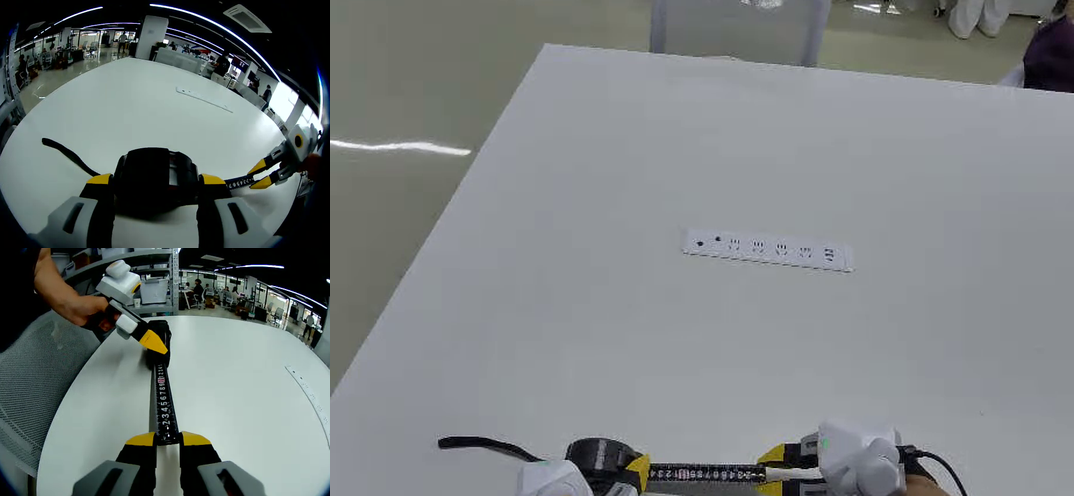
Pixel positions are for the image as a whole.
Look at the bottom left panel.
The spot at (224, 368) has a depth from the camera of 25.3 cm.
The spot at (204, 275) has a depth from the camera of 450.3 cm.
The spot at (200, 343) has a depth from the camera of 34.2 cm.
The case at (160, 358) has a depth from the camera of 23.2 cm.
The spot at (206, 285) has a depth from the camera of 456.5 cm.
